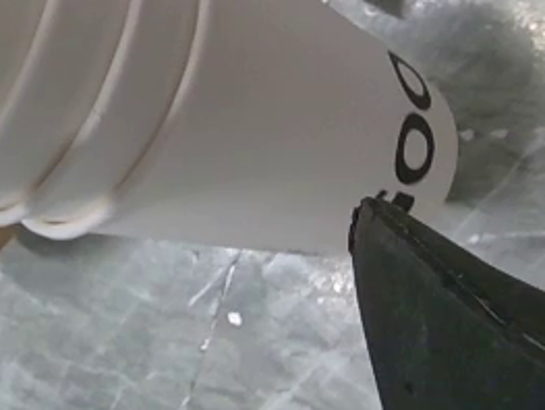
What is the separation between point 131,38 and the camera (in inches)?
5.91

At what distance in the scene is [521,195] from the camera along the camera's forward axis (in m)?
0.284

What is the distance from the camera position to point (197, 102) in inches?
6.53

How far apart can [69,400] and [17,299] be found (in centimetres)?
5.7

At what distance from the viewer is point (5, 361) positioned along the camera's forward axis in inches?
16.41

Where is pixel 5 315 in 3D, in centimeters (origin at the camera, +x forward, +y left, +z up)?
(41.4, 13.8, -5.7)

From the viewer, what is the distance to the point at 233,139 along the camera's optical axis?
7.07 inches

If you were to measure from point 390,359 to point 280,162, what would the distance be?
2.86 inches

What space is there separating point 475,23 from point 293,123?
12.3 cm

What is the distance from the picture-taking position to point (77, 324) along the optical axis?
1.279 feet

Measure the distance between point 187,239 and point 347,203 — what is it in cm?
4.4

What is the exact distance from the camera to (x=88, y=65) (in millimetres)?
146

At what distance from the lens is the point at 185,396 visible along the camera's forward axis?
1.184ft

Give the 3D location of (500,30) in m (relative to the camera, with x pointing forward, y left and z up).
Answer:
(0.282, -0.076, 0.060)

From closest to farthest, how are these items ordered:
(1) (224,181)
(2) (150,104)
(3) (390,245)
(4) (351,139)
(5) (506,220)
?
(3) (390,245)
(2) (150,104)
(1) (224,181)
(4) (351,139)
(5) (506,220)

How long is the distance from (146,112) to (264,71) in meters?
0.033

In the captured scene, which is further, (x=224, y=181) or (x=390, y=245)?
(x=224, y=181)

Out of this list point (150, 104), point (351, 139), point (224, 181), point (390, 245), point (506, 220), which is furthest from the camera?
point (506, 220)

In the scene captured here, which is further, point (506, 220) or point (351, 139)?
point (506, 220)

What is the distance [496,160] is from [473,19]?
49mm

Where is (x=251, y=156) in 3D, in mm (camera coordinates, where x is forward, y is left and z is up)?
(187, 5, 11)

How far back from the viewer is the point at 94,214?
0.175 metres
